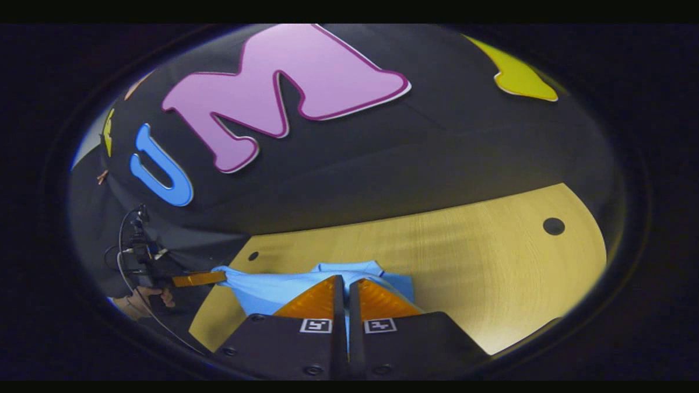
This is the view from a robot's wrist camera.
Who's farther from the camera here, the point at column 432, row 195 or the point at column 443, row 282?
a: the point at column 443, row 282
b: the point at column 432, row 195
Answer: b
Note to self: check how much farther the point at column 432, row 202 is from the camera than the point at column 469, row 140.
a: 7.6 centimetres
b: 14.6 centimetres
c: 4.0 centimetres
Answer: b
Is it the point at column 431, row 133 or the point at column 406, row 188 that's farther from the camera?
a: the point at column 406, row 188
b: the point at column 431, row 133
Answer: a
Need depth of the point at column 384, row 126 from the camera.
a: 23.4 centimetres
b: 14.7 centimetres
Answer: a
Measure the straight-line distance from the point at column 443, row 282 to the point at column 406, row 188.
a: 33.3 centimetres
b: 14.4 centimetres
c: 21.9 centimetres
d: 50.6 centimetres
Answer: c
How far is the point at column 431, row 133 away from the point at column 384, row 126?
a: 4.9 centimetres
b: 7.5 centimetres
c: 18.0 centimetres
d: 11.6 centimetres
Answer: b
